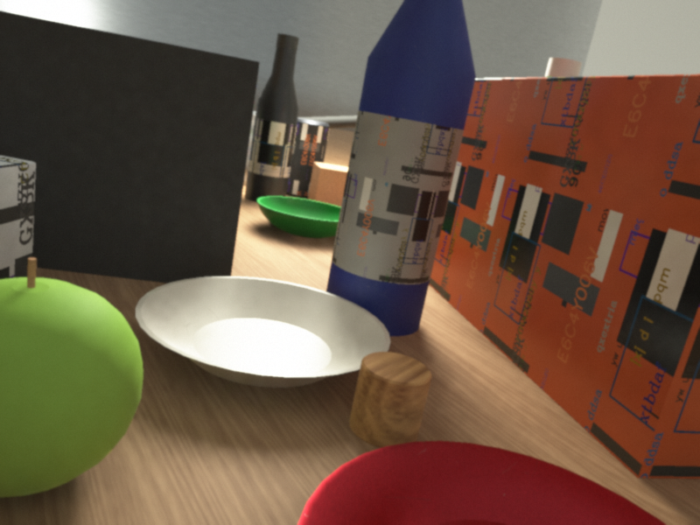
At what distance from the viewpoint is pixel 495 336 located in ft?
1.410

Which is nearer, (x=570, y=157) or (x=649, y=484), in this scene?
(x=649, y=484)

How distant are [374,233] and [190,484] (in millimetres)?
214

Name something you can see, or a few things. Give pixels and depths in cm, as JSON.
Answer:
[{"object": "box", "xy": [327, 184], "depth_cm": 85.7}, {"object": "can", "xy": [306, 155], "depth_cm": 90.2}, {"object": "bowl", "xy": [300, 222], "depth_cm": 62.7}, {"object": "bottle", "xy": [275, 126], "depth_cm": 79.1}]

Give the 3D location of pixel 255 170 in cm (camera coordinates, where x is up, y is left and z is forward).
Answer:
(13.1, 13.3, 81.0)

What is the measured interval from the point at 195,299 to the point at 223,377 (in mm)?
83

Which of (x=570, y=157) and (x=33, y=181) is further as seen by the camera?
(x=570, y=157)

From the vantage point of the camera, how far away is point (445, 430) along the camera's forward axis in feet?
0.977

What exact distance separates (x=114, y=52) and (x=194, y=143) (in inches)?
3.04

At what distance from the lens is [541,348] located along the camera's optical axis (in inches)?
14.70

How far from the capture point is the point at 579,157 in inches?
14.05

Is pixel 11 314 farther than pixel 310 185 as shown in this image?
No

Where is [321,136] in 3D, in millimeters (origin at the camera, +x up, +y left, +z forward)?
(199, 45, 904)

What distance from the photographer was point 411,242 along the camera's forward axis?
39.3 centimetres

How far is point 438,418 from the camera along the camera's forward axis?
30.8 cm

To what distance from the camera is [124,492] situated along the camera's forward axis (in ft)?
0.696

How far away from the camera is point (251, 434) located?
0.262 m

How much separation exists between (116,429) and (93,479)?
34 mm
